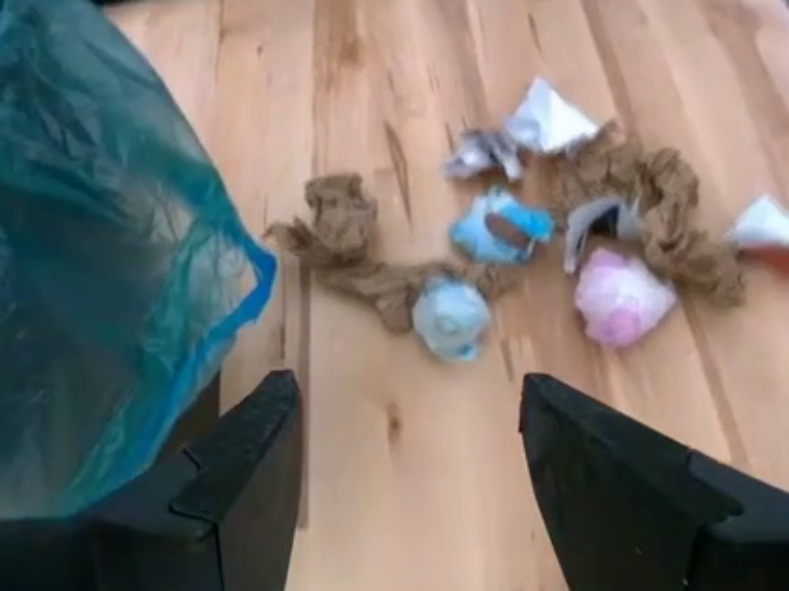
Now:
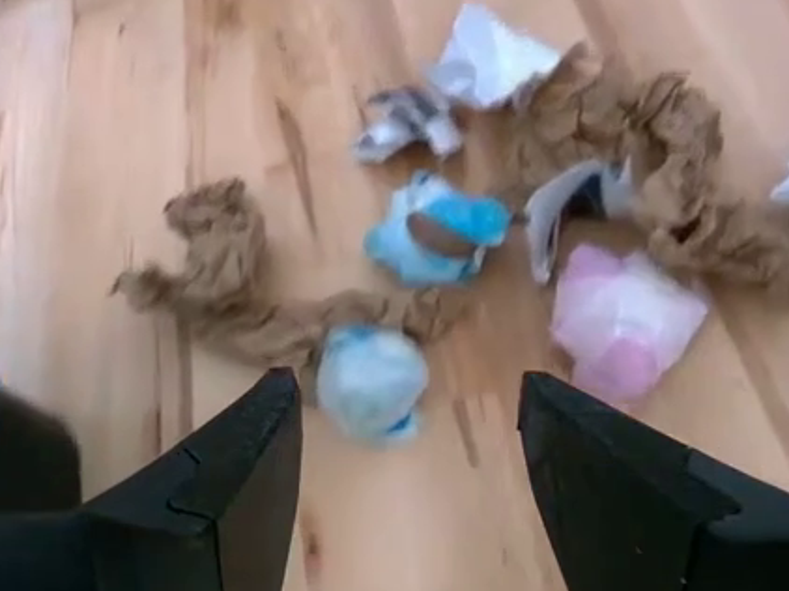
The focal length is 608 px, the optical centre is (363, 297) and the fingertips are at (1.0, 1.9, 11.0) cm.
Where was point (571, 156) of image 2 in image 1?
[598, 192]
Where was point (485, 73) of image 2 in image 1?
[546, 129]
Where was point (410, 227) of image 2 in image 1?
[487, 221]
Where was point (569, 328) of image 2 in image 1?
[586, 298]
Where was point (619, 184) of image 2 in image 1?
[630, 214]
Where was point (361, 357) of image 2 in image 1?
[450, 297]
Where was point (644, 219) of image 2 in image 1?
[643, 234]
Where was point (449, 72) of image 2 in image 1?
[521, 124]
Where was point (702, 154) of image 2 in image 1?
[684, 202]
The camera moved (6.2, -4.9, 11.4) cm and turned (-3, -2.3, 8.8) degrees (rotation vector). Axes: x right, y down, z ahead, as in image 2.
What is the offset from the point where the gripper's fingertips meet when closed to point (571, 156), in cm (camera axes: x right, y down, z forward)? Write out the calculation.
Same point in image 1: (598, 192)
Lens distortion: small
Corrected for the turn = (598, 192) rotated by (3, 2.3, -8.8) degrees = (607, 119)
Shift in y = 119 − 156 = -37 px
Pixels from centre = 119 − 297 = -178 px
Depth = (focal length × move down − pixels from centre × move ahead) / shift = (608 × (-4.9) − (-178) × 11.4) / (-37) = (-2979.2 − (-2029.2)) / (-37) = -950 / (-37) = 25.7 cm
Right of the camera = (x − centre x) × depth / focal length = (571 − 363) × 25.7 / 608 = 8.8 cm
Down from the camera = (y − centre y) × depth / focal length = (156 − 297) × 25.7 / 608 = -6.0 cm
Offset = (right, down, depth) − fingertips = (8.8, -6.0, 25.7) − (1.0, 1.9, 11.0) = (7.8, -7.9, 14.7) cm
Between the fingers? no
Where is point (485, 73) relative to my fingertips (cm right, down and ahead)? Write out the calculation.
Same point in image 1: (546, 129)
Lens distortion: small
Corrected for the turn = (546, 129) rotated by (3, 2.3, -8.8) degrees = (545, 63)
Shift in x = 545 − 485 = 60 px
Pixels from centre = 545 − 363 = 182 px
Depth = (focal length × move right − pixels from centre × move ahead) / shift = (608 × 6.2 − 182 × 11.4) / 60 = (3769.6 − 2074.8) / 60 = 1694.8 / 60 = 28.2 cm
Right of the camera = (x − centre x) × depth / focal length = (485 − 363) × 28.2 / 608 = 5.7 cm
Down from the camera = (y − centre y) × depth / focal length = (73 − 297) × 28.2 / 608 = -10.4 cm
Offset = (right, down, depth) − fingertips = (5.7, -10.4, 28.2) − (1.0, 1.9, 11.0) = (4.7, -12.3, 17.2) cm
Between the fingers? no
